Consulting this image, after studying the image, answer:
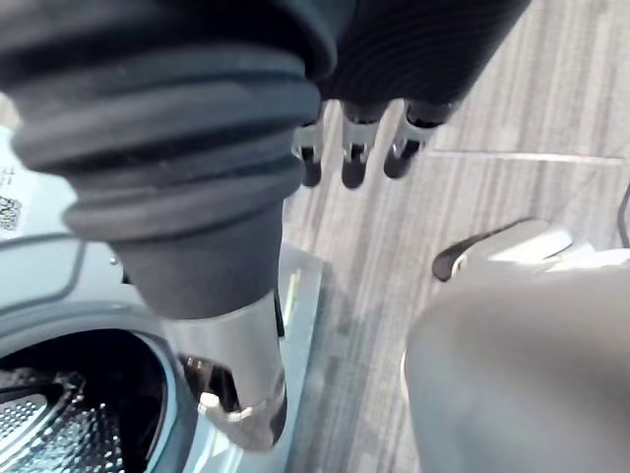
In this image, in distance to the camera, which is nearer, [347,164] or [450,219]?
[347,164]

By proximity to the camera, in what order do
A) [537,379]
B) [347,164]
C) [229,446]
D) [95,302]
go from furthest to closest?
[229,446]
[95,302]
[347,164]
[537,379]

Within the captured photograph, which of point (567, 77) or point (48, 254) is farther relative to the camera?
point (567, 77)

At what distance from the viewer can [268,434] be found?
0.271 ft

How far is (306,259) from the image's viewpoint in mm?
605

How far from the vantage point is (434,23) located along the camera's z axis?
6.1cm

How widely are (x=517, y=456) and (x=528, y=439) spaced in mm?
63

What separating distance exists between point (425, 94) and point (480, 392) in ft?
0.354

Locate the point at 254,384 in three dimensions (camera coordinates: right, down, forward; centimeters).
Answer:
(-1.3, 3.4, 7.3)

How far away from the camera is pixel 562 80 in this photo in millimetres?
477

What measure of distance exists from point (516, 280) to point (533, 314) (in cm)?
2.0

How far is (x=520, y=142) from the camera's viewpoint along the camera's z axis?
489 millimetres

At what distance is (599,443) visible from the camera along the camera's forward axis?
7.6 cm

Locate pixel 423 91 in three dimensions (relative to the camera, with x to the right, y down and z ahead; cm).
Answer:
(3.4, -4.5, 8.5)

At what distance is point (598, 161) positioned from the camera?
438mm

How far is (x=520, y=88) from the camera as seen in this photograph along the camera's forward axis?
50.4 cm

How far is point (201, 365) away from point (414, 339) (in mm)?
136

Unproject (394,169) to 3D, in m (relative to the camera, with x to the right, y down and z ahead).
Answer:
(0.050, -0.044, 0.169)

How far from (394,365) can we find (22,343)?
19.20 inches

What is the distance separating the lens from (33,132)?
4.6 centimetres

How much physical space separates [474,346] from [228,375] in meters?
0.104

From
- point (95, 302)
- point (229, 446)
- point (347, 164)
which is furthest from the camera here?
point (229, 446)

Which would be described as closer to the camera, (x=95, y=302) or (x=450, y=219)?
(x=95, y=302)
